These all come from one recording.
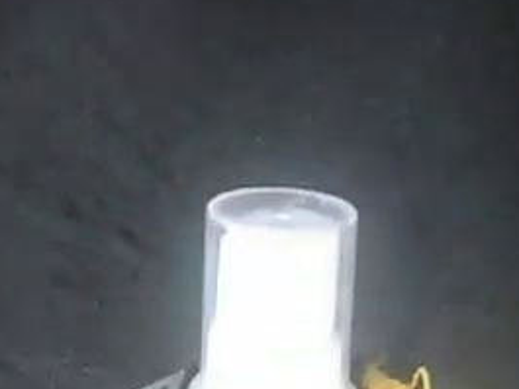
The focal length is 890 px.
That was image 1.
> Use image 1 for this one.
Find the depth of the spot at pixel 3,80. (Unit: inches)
7.6 inches.
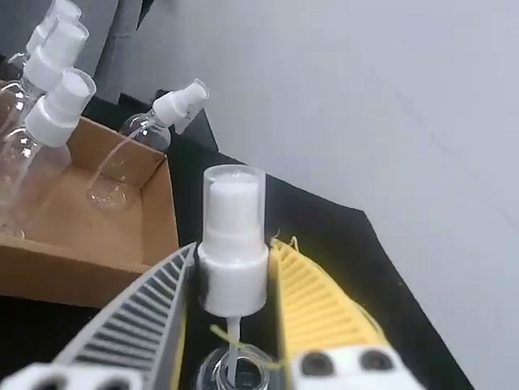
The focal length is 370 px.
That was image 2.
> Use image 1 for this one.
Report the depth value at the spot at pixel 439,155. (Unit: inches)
7.6 inches.
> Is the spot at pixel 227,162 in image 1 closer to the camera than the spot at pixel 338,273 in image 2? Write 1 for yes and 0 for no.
1
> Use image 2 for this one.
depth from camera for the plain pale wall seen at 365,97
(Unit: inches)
34.7 inches.
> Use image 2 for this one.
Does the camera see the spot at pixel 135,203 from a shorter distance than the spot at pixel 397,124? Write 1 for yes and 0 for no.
1
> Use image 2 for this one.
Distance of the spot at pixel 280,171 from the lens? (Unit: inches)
41.2 inches.
